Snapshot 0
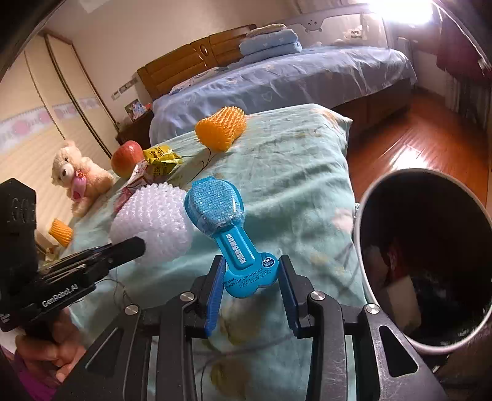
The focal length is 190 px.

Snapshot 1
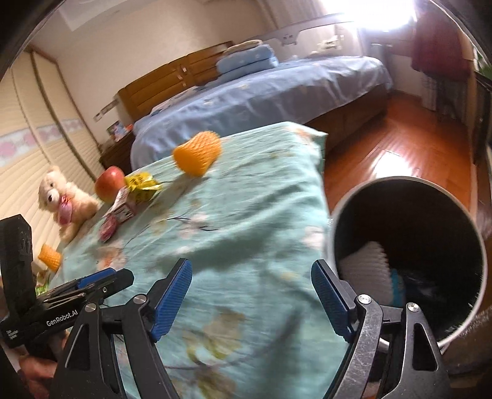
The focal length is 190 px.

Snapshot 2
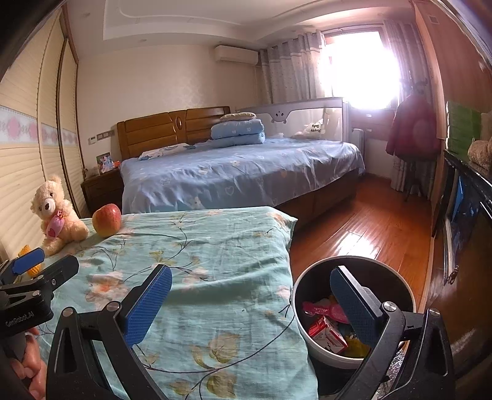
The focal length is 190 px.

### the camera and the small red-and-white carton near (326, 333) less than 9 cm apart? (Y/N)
N

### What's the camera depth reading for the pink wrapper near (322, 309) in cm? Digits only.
26.4

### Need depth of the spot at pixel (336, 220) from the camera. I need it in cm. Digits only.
129.5

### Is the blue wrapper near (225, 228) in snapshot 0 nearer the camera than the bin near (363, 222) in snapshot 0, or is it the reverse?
blue wrapper

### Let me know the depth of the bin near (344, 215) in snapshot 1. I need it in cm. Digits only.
18.5

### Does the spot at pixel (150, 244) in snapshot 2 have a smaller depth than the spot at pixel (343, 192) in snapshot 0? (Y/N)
N

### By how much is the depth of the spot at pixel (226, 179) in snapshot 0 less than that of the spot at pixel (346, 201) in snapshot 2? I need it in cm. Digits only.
134.3

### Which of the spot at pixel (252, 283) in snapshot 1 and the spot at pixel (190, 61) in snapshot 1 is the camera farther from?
spot at pixel (190, 61) in snapshot 1

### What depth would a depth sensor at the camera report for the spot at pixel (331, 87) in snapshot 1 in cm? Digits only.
69.5

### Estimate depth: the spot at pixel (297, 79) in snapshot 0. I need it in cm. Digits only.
53.1

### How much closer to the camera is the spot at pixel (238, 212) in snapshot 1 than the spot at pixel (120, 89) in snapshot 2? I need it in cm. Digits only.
150.1

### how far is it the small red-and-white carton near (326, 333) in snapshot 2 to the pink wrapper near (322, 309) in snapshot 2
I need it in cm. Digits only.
9.0

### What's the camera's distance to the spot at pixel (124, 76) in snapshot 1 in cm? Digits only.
154.3

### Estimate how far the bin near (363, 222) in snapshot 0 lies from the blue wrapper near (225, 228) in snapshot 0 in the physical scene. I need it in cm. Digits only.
12.6

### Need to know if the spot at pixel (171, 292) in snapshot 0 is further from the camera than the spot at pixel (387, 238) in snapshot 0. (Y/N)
N

